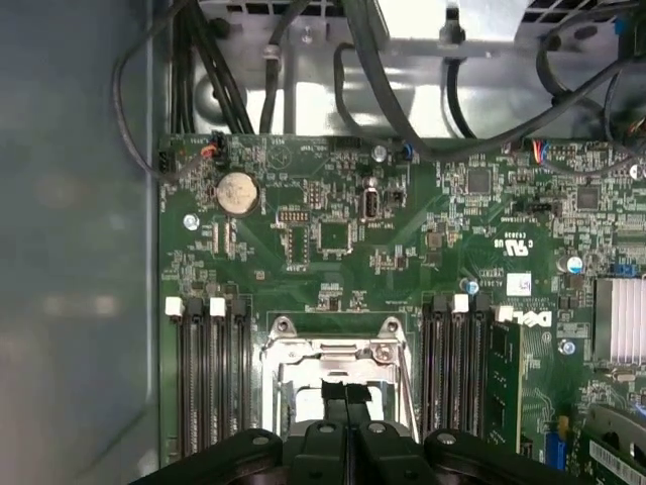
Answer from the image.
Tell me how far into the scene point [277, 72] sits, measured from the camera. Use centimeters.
The camera is 21.8 centimeters from point [277, 72].
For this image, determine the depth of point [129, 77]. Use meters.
The camera is 0.174 meters from point [129, 77].
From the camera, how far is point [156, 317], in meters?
0.204 meters, roughly.
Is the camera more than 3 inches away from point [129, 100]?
Yes
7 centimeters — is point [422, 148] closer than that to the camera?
No
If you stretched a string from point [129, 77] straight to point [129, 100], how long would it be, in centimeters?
My estimate is 1.0 centimeters.
